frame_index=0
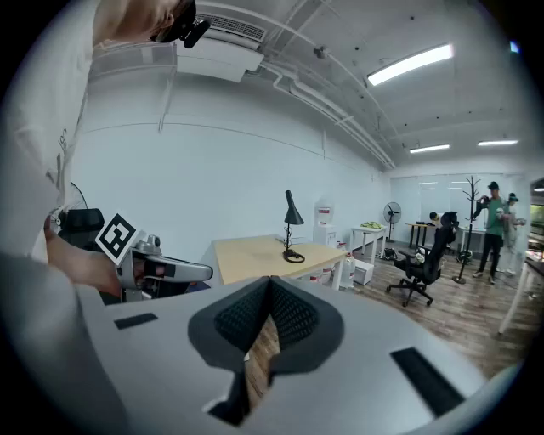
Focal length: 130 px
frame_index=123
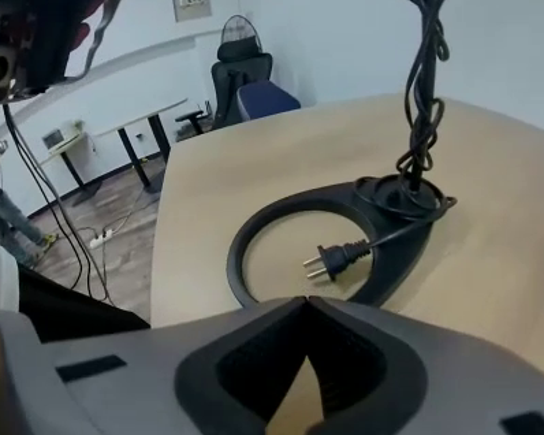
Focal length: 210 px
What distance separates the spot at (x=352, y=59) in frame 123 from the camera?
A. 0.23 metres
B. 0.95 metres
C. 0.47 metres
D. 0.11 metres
B
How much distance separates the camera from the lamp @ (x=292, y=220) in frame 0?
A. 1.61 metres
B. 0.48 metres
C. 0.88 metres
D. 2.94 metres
C
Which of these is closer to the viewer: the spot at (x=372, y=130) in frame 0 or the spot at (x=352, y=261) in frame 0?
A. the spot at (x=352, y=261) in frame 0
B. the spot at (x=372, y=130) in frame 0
A
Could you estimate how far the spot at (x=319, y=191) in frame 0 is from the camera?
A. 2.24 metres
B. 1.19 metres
A
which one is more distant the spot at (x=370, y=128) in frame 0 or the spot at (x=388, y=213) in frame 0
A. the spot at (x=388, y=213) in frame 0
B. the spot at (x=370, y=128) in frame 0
A
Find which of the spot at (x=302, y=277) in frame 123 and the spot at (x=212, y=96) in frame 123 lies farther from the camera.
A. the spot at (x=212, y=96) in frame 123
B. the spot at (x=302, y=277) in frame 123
A
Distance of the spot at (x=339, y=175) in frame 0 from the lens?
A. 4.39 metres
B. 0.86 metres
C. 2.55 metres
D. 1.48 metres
C
